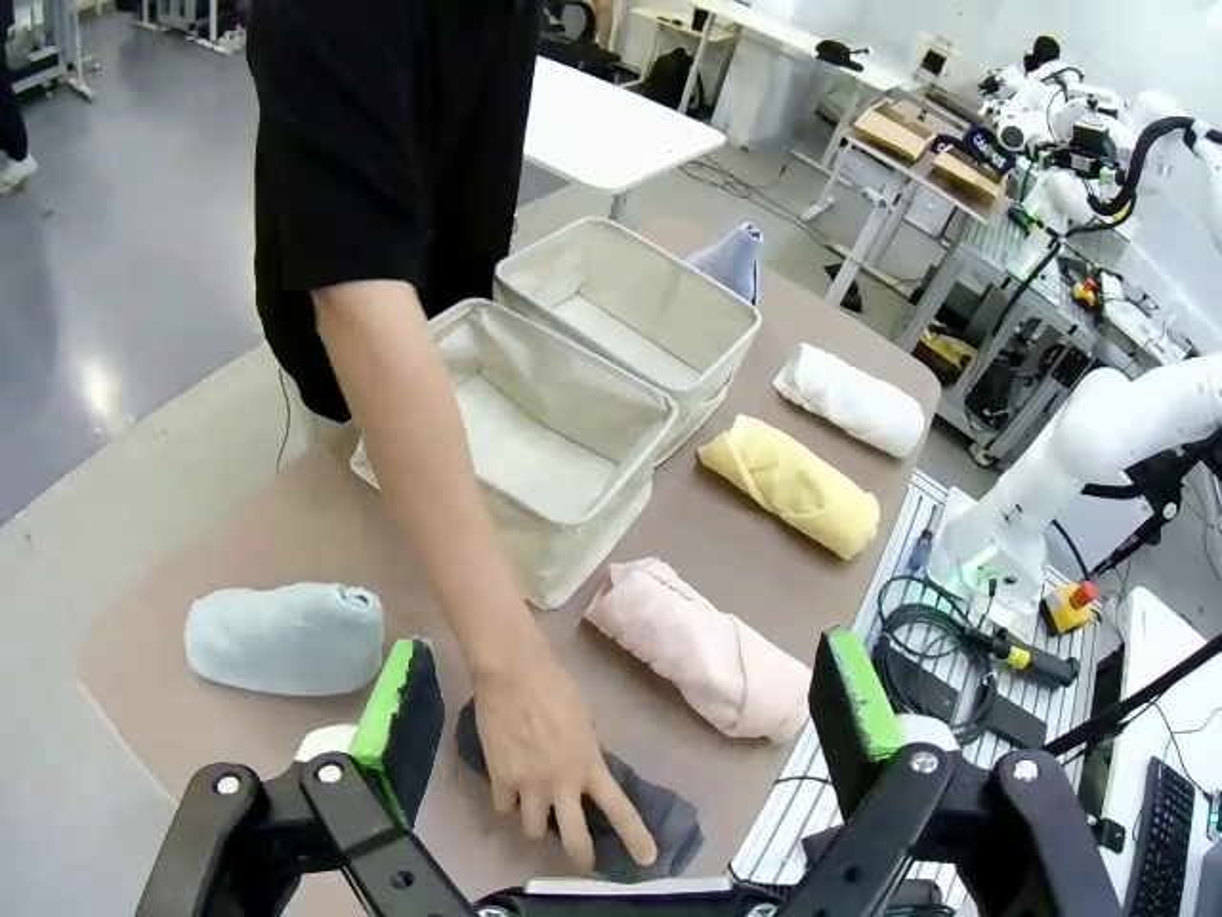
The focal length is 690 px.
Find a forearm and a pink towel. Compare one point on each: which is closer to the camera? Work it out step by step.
Forearm: at (384, 354), depth ≈ 46.5 cm
Pink towel: at (736, 679), depth ≈ 58.7 cm
Comparison: 46.5 < 58.7
Closer to the camera: forearm
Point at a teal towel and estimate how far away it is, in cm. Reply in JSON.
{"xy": [308, 639], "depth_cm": 48.5}
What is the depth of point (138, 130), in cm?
267.9
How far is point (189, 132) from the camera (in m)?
2.73
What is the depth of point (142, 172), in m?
2.45
